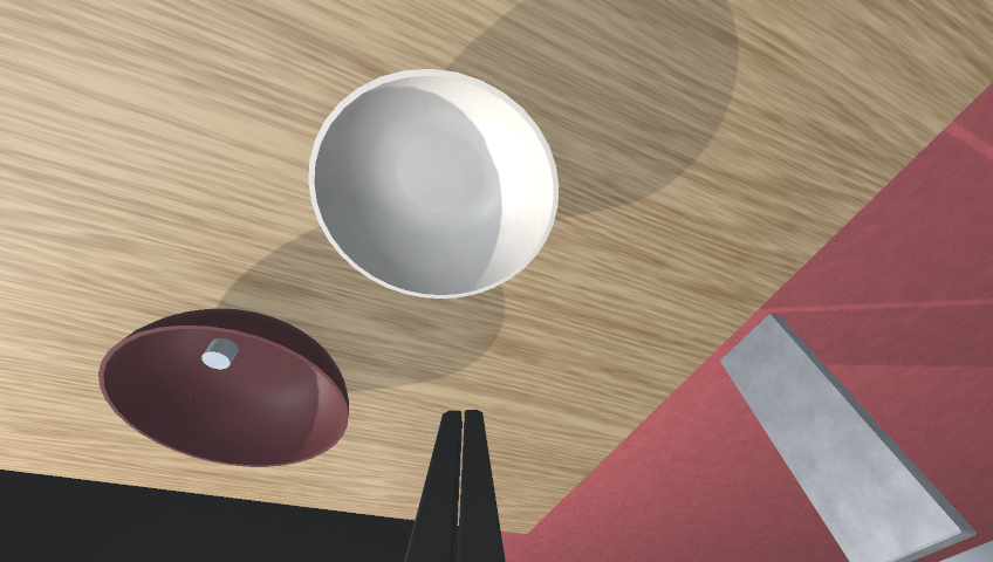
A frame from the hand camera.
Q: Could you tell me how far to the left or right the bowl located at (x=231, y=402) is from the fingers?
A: Left 22.6 centimeters
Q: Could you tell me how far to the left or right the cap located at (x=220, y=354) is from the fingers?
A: Left 20.6 centimeters
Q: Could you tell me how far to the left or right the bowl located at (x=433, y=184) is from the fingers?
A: Left 2.7 centimeters
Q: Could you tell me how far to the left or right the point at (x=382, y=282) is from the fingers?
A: Left 6.0 centimeters
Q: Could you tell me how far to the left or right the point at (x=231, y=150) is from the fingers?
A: Left 14.9 centimeters
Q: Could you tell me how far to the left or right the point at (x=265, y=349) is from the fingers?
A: Left 18.2 centimeters
